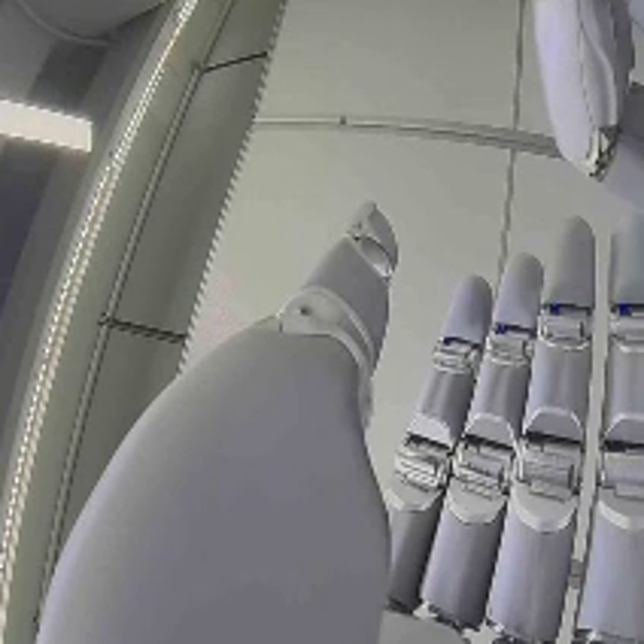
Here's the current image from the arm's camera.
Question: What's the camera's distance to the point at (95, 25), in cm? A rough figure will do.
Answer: 115

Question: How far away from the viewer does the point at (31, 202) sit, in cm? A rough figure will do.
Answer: 112

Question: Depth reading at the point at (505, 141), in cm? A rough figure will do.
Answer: 78

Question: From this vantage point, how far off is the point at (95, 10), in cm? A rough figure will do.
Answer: 110

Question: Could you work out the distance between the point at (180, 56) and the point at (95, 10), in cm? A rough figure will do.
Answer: 36

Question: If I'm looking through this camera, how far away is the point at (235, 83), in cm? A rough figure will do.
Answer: 134

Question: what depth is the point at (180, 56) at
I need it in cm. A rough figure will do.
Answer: 139

